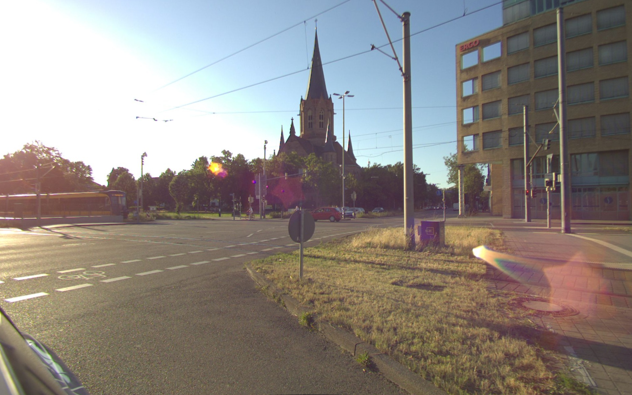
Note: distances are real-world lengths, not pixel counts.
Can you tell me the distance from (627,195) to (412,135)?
3549 centimetres

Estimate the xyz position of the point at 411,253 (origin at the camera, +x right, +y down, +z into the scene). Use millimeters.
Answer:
(2878, 1591, 9400)

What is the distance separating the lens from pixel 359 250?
10.2 m

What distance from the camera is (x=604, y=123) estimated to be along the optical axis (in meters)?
32.9

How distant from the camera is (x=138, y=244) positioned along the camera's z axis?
1301cm

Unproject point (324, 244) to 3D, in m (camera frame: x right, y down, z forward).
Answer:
(0.48, 1.68, 11.81)

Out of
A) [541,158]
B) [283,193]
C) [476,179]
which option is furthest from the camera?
[283,193]

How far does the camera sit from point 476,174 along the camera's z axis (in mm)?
51243

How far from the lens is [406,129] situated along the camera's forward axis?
10.1m

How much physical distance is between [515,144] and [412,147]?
3480 cm

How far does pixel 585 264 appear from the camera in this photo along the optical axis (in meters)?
7.39

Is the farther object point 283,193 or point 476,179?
point 283,193

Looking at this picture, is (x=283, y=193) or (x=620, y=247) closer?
(x=620, y=247)

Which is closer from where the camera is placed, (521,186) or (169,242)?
(169,242)

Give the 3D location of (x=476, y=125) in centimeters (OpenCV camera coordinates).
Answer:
(2063, -864, 4109)

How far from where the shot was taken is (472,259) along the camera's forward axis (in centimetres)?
834

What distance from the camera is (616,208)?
32.6 m

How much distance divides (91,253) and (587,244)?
15682 mm

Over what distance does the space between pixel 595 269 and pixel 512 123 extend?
36940 millimetres

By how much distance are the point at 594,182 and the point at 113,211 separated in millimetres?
49120

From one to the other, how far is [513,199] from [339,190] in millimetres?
39586

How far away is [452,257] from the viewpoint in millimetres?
8550

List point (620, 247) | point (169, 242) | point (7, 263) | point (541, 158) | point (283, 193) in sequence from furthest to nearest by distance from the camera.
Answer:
point (283, 193) → point (541, 158) → point (169, 242) → point (620, 247) → point (7, 263)
